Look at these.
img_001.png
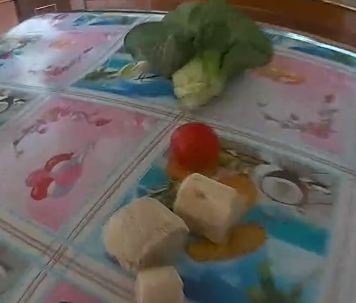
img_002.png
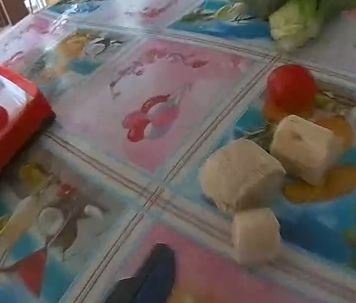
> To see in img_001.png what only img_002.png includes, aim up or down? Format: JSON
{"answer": "down"}
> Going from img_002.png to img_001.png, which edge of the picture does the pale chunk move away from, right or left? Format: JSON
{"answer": "right"}
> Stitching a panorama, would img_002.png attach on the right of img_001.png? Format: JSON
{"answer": "no"}
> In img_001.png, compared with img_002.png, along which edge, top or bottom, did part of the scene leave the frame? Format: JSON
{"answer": "bottom"}
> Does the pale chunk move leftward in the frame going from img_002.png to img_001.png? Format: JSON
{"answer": "yes"}
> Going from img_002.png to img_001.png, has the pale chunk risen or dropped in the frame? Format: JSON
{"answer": "dropped"}
